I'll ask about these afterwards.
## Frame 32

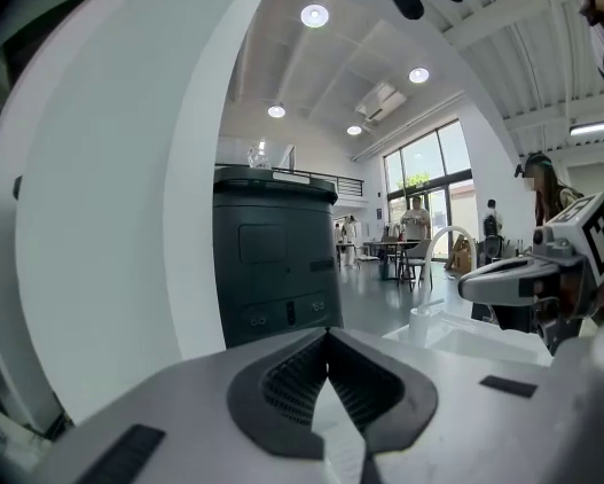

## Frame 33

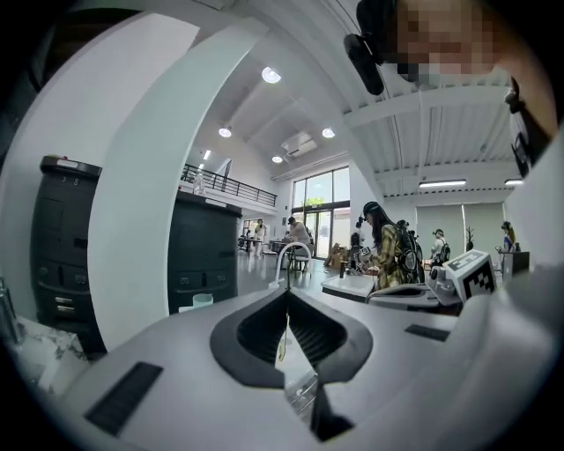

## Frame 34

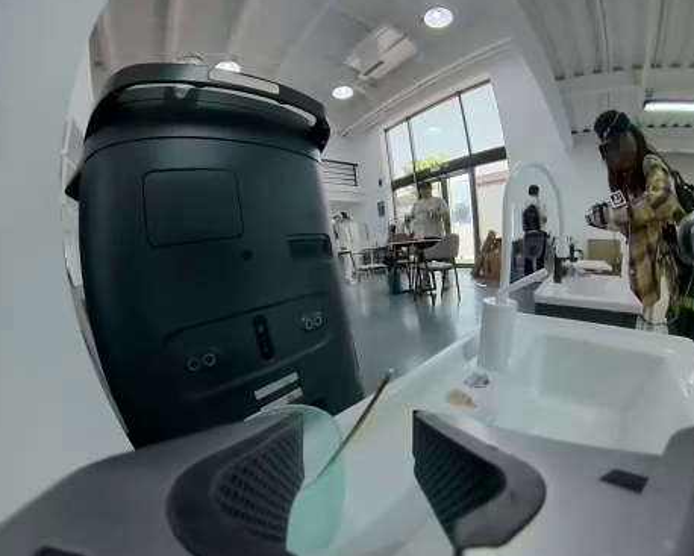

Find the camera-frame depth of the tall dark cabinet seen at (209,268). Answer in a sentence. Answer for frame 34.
Seen from the camera, the tall dark cabinet seen at (209,268) lies at a depth of 0.34 metres.

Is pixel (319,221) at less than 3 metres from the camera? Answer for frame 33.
no

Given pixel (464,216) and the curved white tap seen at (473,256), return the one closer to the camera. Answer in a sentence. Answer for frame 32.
Between pixel (464,216) and the curved white tap seen at (473,256), the one closer to the camera is the curved white tap seen at (473,256).

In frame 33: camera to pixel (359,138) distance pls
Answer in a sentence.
As far as I can tell, pixel (359,138) is 1.75 metres from the camera.

